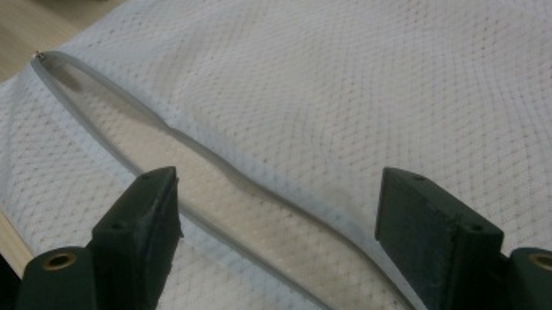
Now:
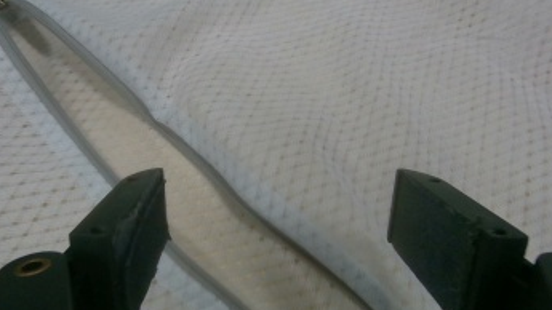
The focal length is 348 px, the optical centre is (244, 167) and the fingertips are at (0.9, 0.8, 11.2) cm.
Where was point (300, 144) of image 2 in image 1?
[282, 128]
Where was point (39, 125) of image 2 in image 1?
[80, 142]
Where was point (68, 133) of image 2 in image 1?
[102, 145]
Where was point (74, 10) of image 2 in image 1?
[97, 53]
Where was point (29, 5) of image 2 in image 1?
[63, 54]
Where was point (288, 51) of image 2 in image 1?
[269, 62]
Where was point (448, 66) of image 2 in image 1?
[400, 55]
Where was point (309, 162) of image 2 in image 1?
[292, 141]
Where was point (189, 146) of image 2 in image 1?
[198, 142]
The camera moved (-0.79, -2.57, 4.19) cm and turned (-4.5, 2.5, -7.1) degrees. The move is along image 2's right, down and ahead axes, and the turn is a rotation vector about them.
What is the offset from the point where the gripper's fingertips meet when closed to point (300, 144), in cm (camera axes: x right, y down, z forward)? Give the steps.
In image 1: (282, 128)
Lens distortion: small
Without the rotation = (282, 128) rotated by (4.5, -2.5, 7.1) degrees = (273, 104)
Parallax in y = 104 - 144 = -40 px
Pixels from centre = 104 - 167 = -63 px
Depth = (focal length * move down - pixels from centre * move ahead) / parallax = (348 * (-2.57) - (-63) * 4.19) / (-40) = (-894.36 - (-263.97)) / (-40) = -630.39 / (-40) = 15.8 cm
Right of the camera = (x - centre x) * depth / focal length = (300 - 244) * 15.8 / 348 = 2.5 cm
Down from the camera = (y - centre y) * depth / focal length = (144 - 167) * 15.8 / 348 = -1.0 cm
From the fingertips = (right, down, depth) - fingertips = (2.5, -1.0, 15.8) - (0.9, 0.8, 11.2) = (1.6, -1.8, 4.6) cm
Is that point where the fingertips would close? no
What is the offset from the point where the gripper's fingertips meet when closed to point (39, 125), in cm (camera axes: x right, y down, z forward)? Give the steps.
In image 1: (80, 142)
Lens distortion: small
Without the rotation = (80, 142) rotated by (4.5, -2.5, 7.1) degrees = (65, 92)
Parallax in y = 92 - 125 = -33 px
Pixels from centre = 92 - 167 = -75 px
Depth = (focal length * move down - pixels from centre * move ahead) / parallax = (348 * (-2.57) - (-75) * 4.19) / (-33) = (-894.36 - (-314.25)) / (-33) = -580.11 / (-33) = 17.6 cm
Right of the camera = (x - centre x) * depth / focal length = (39 - 244) * 17.6 / 348 = -10.4 cm
Down from the camera = (y - centre y) * depth / focal length = (125 - 167) * 17.6 / 348 = -2.1 cm
From the fingertips = (right, down, depth) - fingertips = (-10.4, -2.1, 17.6) - (0.9, 0.8, 11.2) = (-11.3, -2.9, 6.4) cm
Is that point where the fingertips would close? no
